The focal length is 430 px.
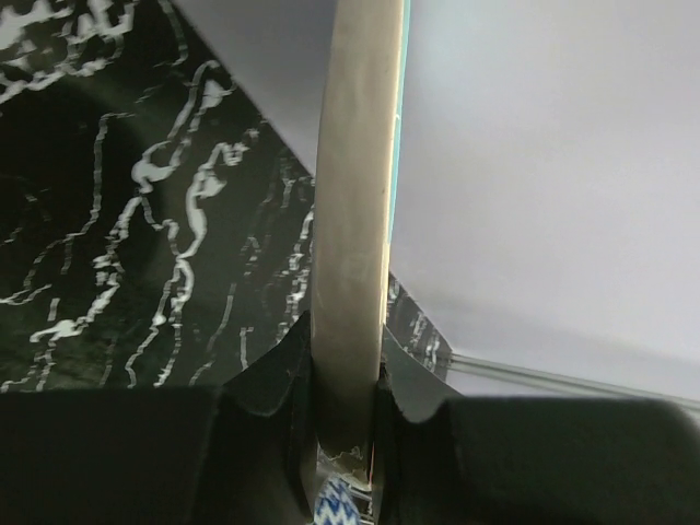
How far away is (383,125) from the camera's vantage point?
0.081 m

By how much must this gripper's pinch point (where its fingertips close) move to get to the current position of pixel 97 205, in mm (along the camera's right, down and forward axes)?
(-136, -53, 80)

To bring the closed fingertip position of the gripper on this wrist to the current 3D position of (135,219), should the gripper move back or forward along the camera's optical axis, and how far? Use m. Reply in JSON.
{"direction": "forward", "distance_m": 0.100}

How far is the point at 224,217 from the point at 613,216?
29.6 centimetres

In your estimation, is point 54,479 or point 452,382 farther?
point 452,382

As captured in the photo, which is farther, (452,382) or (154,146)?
(452,382)

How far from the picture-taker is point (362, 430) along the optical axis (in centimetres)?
9.9

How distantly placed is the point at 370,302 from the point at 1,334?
0.199 metres

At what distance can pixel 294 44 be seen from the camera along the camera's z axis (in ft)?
0.867

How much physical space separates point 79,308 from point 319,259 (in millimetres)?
197

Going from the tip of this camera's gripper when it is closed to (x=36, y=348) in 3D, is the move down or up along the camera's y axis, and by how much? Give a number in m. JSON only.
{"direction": "down", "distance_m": 0.021}

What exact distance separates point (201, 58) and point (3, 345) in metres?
0.203

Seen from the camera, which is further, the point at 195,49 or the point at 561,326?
the point at 561,326

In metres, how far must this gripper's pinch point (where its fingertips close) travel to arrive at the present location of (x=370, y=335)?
0.058

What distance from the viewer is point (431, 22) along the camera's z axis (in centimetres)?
22.2

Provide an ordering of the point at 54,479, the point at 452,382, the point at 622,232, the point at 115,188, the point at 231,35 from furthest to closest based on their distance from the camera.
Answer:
the point at 452,382, the point at 622,232, the point at 231,35, the point at 115,188, the point at 54,479

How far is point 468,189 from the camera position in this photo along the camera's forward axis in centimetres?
35.5

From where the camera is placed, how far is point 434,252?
488 mm

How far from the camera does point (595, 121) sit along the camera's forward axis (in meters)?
0.250

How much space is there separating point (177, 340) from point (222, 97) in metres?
0.171

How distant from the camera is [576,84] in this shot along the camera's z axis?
231 mm

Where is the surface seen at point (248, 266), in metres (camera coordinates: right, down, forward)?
(-0.081, 0.000, 0.338)

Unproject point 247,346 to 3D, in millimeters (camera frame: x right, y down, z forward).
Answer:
(-84, 65, 346)

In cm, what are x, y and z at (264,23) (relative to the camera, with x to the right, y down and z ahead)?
(-5.3, -14.7, 25.6)

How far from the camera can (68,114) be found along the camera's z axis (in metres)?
0.212

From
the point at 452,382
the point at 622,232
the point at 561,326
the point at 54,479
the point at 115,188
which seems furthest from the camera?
the point at 452,382

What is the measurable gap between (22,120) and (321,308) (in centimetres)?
19.5
